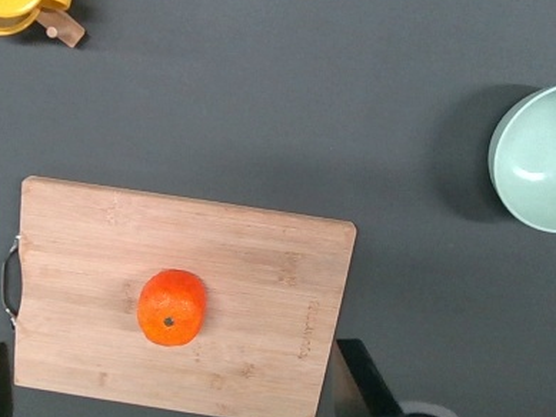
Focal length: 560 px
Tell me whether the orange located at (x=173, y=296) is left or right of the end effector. left
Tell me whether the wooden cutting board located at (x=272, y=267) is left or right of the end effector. right
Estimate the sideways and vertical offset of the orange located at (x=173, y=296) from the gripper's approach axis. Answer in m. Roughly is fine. left 0.02; down 0.09
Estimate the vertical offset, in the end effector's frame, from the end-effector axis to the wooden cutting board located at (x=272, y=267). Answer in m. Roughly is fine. down 0.07
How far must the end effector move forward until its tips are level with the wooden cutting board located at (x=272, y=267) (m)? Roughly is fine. 0.38
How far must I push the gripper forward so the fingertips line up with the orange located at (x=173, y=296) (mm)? 342
